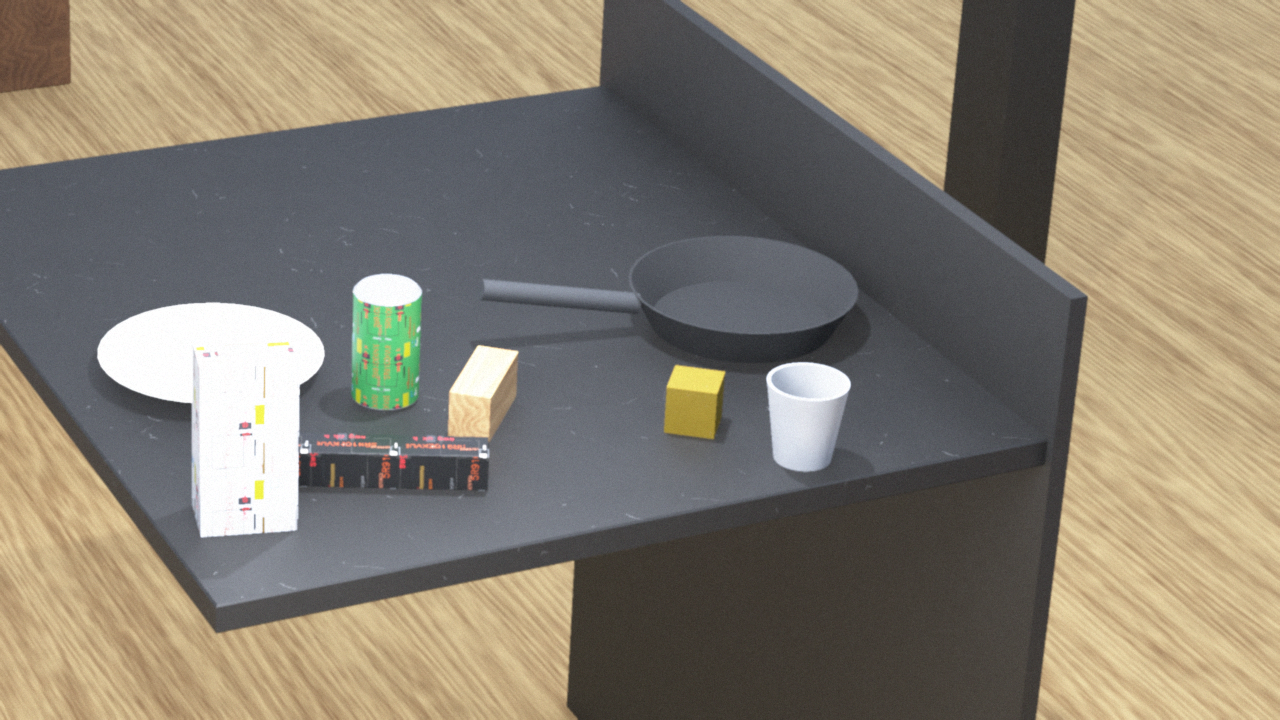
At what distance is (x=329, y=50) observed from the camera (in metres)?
6.700

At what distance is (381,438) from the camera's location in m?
3.289

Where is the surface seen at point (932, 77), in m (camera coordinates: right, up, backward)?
(0.567, 0.548, -6.745)

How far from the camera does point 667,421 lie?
11.173ft

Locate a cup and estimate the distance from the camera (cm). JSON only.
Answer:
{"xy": [805, 414], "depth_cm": 331.7}

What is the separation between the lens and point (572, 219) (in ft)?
12.658

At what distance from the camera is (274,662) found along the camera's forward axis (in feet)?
15.370

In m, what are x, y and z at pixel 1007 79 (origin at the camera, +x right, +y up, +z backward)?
(0.568, 0.434, -5.377)

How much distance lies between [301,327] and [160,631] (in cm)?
130.9

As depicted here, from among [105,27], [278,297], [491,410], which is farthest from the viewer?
[105,27]

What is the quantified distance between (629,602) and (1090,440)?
1.248 metres

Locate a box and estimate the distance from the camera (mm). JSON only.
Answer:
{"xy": [245, 434], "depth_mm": 3139}

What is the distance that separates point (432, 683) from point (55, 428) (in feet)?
2.980

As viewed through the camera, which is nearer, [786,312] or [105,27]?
[786,312]

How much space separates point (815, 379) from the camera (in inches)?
133.05

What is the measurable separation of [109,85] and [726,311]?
3057mm

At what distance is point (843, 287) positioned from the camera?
3656mm

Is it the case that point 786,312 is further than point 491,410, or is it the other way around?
point 786,312

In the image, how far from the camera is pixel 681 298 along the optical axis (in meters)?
3.680
